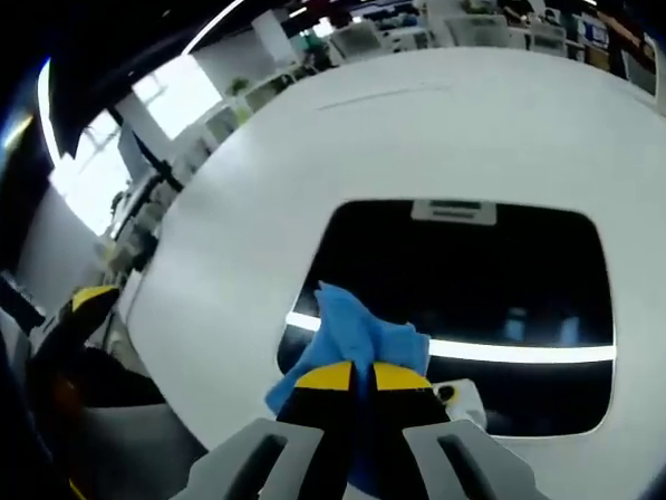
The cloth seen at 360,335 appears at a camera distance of 11.3 centimeters.
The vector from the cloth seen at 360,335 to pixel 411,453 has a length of 7.1 centimeters.
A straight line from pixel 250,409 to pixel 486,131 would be 36.2 centimeters long.
